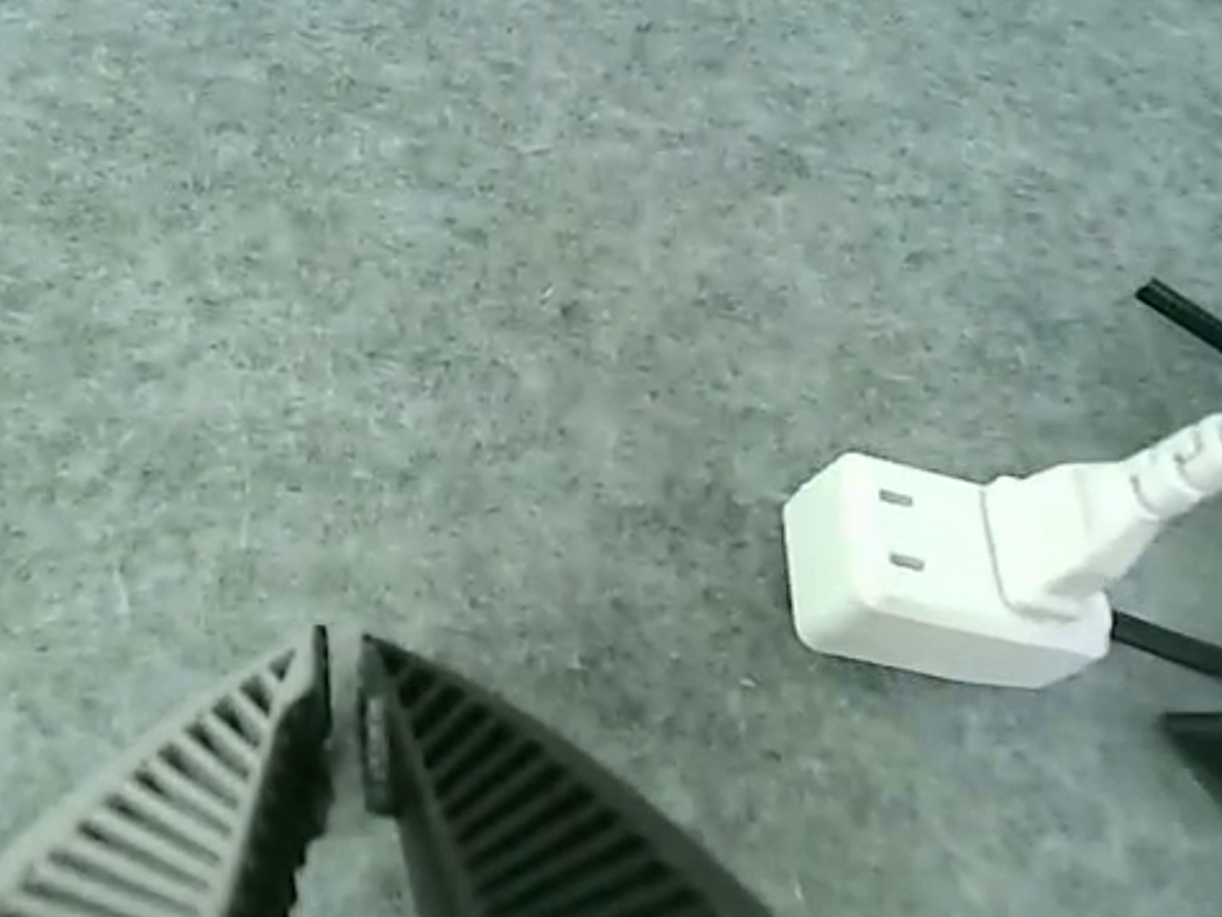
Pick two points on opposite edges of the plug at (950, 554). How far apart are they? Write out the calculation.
True size ≈ 3.3 cm
Opposite edges: (926, 672), (966, 481)
Size in the image = √((966 - 926)² + (672 - 481)²) = 195 px
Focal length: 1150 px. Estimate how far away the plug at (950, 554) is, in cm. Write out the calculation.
Depth = focal length · true size / size in the image = 1150 · 3.3 / 195 = 19.5 cm
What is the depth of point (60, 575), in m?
0.191
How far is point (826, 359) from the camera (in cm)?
23.3
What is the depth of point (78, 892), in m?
0.087
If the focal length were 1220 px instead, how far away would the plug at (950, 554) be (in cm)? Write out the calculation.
Depth = focal length · true size / size in the image = 1220 · 3.3 / 195 = 20.6 cm
